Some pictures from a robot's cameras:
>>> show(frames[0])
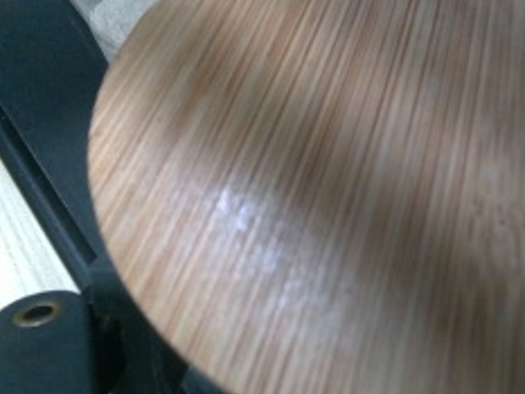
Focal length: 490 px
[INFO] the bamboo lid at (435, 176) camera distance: 6.1 cm
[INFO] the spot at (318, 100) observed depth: 6.9 cm
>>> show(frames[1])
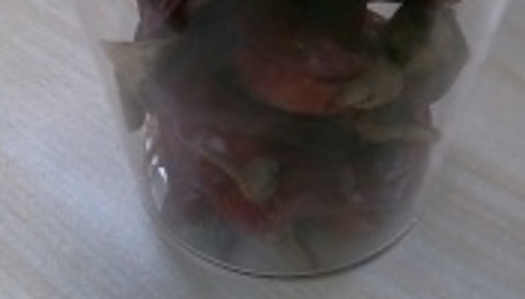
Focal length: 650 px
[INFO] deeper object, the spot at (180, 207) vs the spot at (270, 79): the spot at (180, 207)
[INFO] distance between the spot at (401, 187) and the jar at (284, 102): 3.4 cm
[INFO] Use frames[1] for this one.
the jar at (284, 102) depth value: 8.6 cm
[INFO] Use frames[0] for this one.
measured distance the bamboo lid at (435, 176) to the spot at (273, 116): 2.4 cm
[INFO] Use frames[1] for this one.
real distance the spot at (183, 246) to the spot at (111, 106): 3.7 cm
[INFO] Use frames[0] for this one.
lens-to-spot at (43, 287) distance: 15.3 cm
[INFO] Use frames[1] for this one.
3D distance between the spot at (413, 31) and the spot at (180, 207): 5.4 cm
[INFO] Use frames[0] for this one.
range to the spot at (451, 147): 6.2 cm
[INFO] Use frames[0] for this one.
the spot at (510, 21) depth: 7.0 cm
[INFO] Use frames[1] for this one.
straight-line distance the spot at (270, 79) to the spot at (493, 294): 6.7 cm
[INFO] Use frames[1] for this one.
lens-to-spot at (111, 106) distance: 14.1 cm
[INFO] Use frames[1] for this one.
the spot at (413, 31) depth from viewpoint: 8.0 cm
